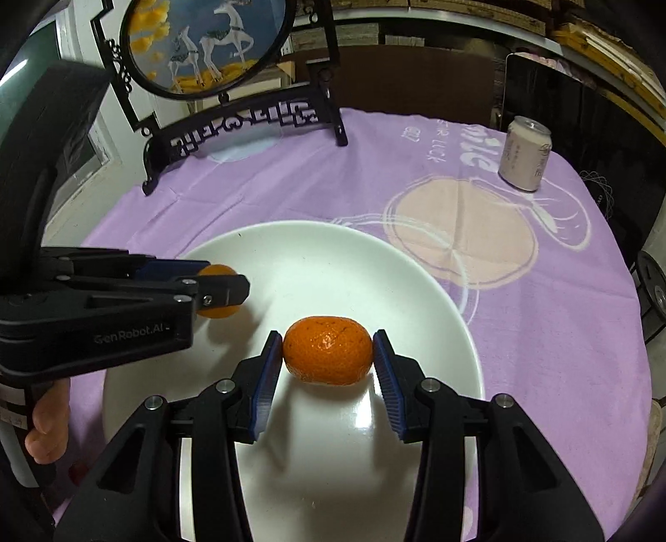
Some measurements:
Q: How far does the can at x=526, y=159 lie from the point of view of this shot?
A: Looks like 0.221 meters.
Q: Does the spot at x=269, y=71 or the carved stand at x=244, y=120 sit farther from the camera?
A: Looks like the spot at x=269, y=71.
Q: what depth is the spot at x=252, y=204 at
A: The spot at x=252, y=204 sits about 0.283 meters away.
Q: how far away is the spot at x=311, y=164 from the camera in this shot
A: Depth: 0.332 meters.
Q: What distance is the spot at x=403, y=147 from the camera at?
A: It's about 0.336 meters away.
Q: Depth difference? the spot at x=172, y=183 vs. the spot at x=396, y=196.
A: 0.101 meters farther.
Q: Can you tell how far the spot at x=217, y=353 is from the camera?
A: About 0.167 meters.
